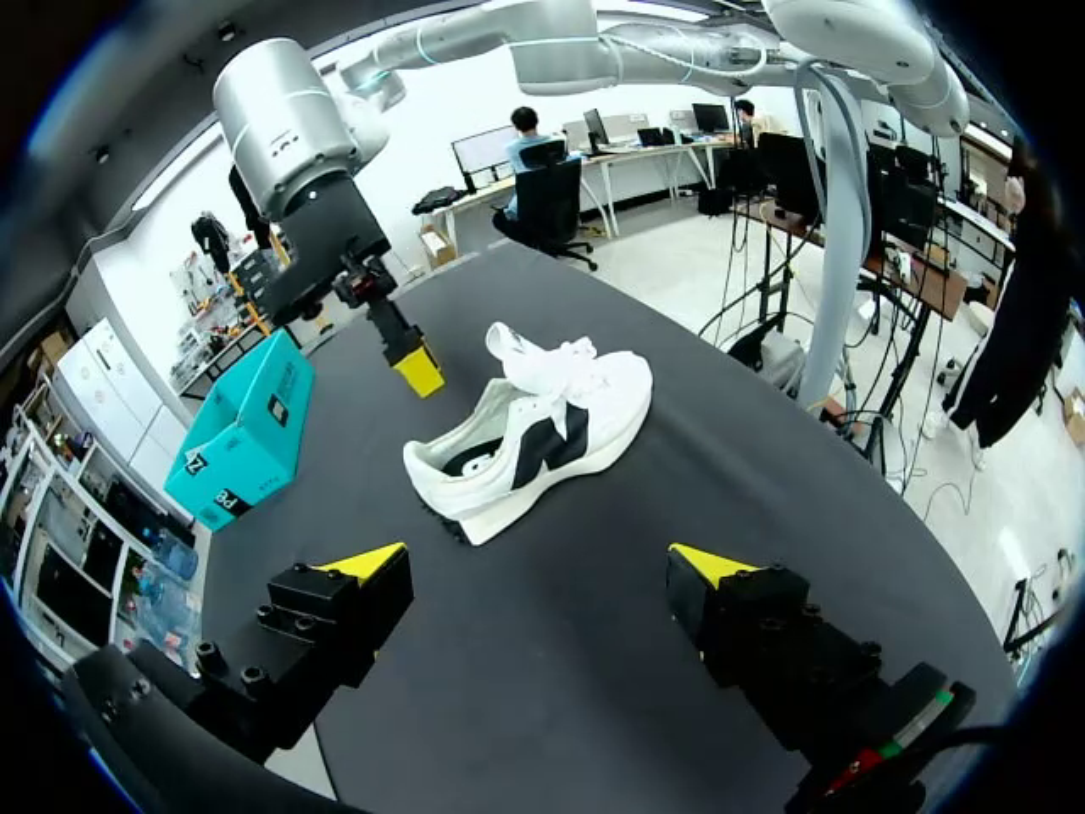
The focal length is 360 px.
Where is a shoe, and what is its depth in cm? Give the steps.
Location: (563, 414)
Edge pixels: (459, 524), (590, 347)
Size in pixels = √((590 - 459)² + (524 - 347)²) = 220 px
Physical size ≈ 23.2 cm
Distance = focal length × physical size / size in pixels = 360 × 23.2 / 220 = 38.0 cm
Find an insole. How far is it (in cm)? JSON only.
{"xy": [472, 458], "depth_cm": 36.6}
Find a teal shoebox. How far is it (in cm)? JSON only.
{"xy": [243, 441], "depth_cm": 43.6}
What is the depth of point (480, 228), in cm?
290.5
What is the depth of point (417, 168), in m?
2.44
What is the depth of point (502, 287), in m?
0.80
